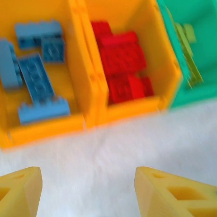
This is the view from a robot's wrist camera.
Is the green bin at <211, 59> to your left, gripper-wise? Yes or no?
no
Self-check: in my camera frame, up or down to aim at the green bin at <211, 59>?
up
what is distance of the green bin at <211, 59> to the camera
31 cm
